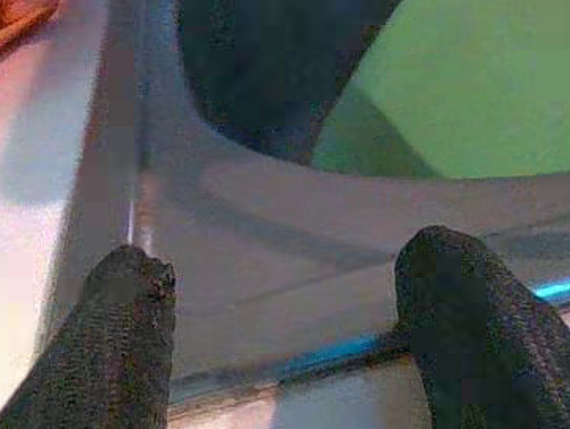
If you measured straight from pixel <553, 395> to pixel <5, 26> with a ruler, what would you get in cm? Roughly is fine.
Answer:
Roughly 32 cm.
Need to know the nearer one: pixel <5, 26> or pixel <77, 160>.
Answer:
Pixel <77, 160>.
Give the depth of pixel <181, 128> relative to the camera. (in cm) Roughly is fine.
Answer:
Roughly 19 cm.
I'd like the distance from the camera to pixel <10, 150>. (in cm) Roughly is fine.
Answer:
Roughly 22 cm.
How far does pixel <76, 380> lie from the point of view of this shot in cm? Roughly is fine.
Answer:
Roughly 7 cm.
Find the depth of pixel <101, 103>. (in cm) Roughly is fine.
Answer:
Roughly 23 cm.
